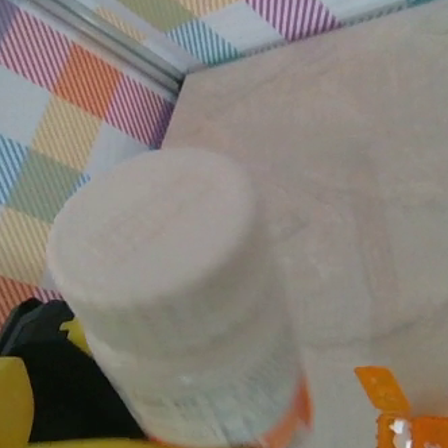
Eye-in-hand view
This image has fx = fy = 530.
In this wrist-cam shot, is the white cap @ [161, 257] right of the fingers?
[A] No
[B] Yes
A
